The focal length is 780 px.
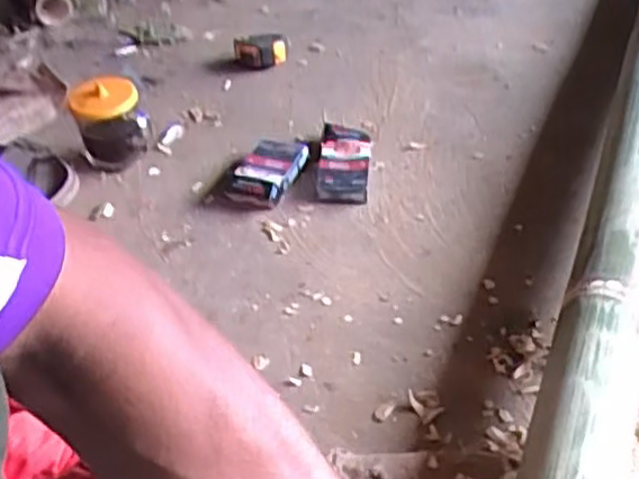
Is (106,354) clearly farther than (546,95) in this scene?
No

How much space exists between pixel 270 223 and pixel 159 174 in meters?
0.15

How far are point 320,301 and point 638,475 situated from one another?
316 millimetres

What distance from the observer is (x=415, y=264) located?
2.574ft

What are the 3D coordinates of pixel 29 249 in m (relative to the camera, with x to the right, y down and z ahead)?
(-0.095, 0.003, 0.256)

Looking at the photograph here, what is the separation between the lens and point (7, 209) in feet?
0.84

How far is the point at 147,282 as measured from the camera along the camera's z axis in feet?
1.00

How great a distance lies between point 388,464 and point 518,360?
163 millimetres

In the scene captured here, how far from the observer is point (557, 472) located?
492 millimetres

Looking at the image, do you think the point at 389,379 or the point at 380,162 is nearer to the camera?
the point at 389,379

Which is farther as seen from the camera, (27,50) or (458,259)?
(27,50)

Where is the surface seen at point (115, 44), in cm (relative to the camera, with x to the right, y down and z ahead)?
(-29.6, -28.3, 113.4)

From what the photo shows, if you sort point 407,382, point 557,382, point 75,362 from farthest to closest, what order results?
point 407,382
point 557,382
point 75,362

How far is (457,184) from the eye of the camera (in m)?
0.86

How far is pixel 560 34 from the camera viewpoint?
3.512 feet

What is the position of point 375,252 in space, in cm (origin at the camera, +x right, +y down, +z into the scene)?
(5.8, 1.3, 80.2)

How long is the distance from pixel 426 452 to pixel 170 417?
0.35 metres

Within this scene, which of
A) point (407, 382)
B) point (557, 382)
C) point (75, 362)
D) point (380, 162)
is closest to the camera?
point (75, 362)

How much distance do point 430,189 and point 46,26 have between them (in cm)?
61.5

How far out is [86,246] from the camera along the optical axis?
0.976ft

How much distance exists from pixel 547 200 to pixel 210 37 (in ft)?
1.71

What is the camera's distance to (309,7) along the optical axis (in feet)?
3.60

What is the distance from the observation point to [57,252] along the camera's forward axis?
0.27 metres
